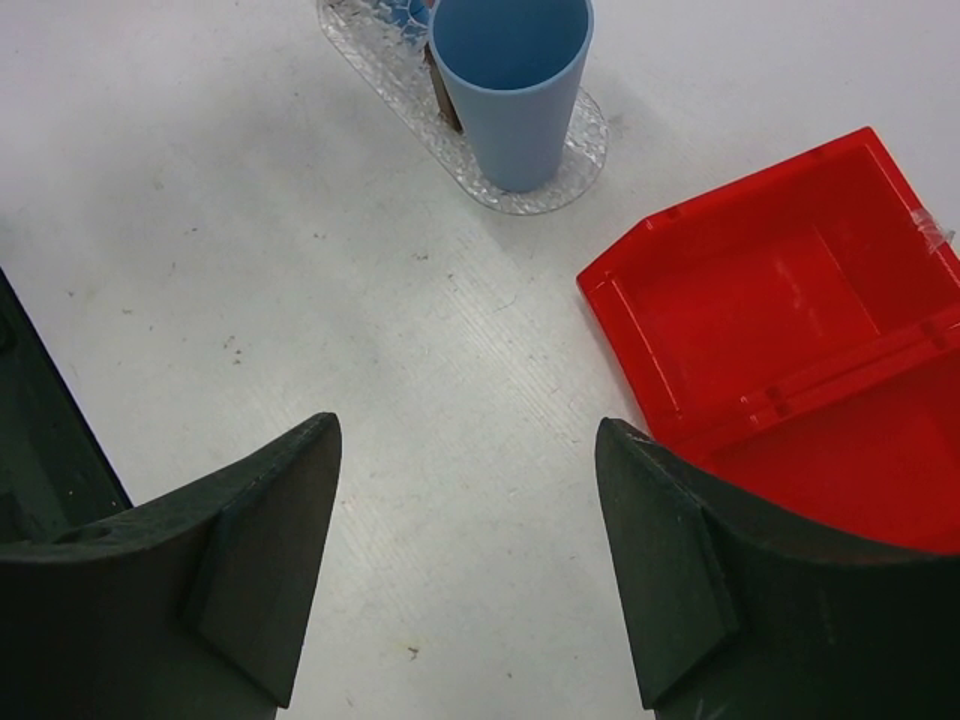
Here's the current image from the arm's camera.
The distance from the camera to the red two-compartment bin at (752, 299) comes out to 39 centimetres.
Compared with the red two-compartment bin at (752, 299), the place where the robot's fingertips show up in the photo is lower.
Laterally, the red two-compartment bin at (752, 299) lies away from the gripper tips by 19 centimetres to the right.
